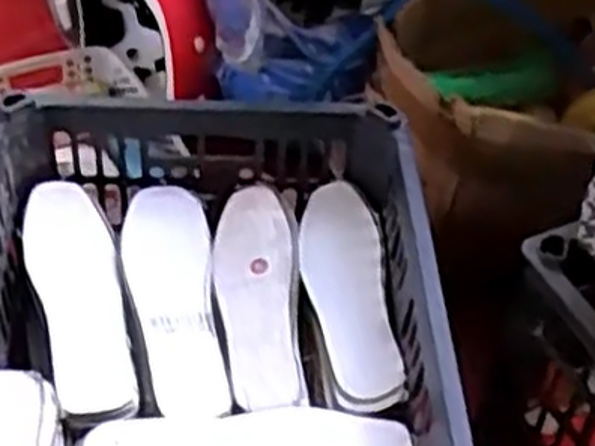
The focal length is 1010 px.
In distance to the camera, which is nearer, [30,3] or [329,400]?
[329,400]

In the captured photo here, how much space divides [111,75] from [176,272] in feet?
1.53

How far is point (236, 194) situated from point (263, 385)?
0.646 feet

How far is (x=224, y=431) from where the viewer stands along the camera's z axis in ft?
2.38

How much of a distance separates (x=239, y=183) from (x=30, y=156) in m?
0.18

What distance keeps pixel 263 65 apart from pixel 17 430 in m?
0.51

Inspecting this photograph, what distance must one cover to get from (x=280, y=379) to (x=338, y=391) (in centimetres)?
4.6

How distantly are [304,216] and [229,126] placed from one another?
10.5 centimetres

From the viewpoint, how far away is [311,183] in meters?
0.91

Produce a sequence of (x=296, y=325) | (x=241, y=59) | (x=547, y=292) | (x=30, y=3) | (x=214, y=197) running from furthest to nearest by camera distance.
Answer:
1. (x=30, y=3)
2. (x=241, y=59)
3. (x=214, y=197)
4. (x=296, y=325)
5. (x=547, y=292)

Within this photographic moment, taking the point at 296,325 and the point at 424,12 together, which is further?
the point at 424,12

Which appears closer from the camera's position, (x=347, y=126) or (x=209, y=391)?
(x=209, y=391)

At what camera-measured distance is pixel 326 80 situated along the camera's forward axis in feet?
3.40

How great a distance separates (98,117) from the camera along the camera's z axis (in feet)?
2.77

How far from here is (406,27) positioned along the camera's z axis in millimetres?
989

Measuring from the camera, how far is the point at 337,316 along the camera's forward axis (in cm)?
82.4

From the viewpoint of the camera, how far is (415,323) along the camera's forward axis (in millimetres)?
761

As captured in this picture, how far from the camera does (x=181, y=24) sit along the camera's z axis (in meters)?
1.16

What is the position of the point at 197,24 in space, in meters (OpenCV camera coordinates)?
(-0.115, -0.229, 1.162)

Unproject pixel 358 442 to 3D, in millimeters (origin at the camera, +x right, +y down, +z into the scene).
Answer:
(43, 154, 713)

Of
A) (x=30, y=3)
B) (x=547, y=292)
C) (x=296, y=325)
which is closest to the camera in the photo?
(x=547, y=292)

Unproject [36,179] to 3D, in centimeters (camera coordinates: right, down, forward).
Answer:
(-22.6, -3.8, 87.6)

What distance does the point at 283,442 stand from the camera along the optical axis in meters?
0.72
